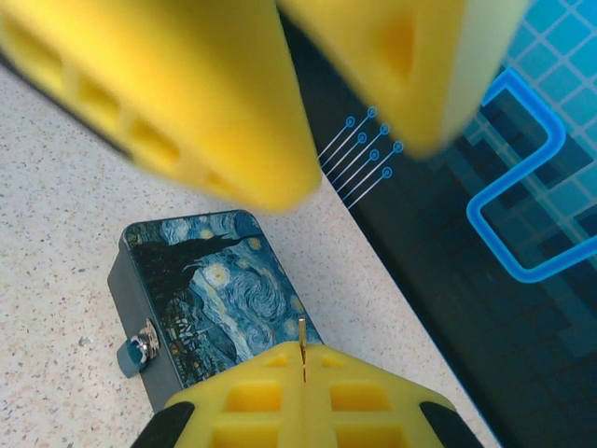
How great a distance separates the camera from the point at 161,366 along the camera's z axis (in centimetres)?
25.5

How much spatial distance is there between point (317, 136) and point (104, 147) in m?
0.37

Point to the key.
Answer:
(303,334)

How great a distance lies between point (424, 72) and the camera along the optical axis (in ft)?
0.13

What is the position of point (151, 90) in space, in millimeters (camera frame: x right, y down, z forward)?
(-23, -22, 57)

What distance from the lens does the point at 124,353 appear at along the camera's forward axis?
28.1 centimetres

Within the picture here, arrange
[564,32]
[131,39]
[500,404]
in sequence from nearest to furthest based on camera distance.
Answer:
1. [131,39]
2. [564,32]
3. [500,404]

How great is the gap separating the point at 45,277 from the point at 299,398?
1.023 ft

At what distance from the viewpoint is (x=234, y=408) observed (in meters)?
0.07

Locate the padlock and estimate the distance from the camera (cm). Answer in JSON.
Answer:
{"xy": [135, 353], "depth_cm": 27.4}

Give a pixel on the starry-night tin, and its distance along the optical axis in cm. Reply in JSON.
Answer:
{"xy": [219, 290], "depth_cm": 29.3}

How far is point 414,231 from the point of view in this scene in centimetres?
56.1

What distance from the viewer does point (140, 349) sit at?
0.891 ft

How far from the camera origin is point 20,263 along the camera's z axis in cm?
29.2

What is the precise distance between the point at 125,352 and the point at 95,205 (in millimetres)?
157

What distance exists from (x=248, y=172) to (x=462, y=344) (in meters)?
0.56

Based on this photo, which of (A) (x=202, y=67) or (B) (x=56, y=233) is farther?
(B) (x=56, y=233)

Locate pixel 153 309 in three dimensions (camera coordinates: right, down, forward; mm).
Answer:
(-103, 57, 255)

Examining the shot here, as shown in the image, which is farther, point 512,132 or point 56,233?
point 512,132

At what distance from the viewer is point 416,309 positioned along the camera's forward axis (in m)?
0.57
